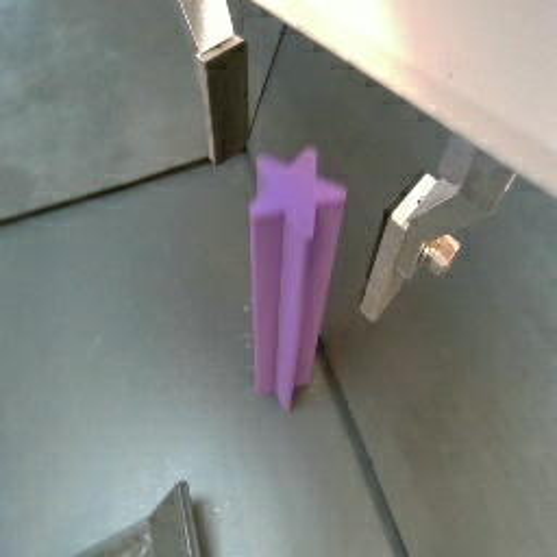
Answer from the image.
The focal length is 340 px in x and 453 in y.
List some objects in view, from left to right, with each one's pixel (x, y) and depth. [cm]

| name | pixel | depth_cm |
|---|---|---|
| gray metal bracket | [220, 57] | 11.8 |
| purple star-shaped prism | [296, 212] | 14.6 |

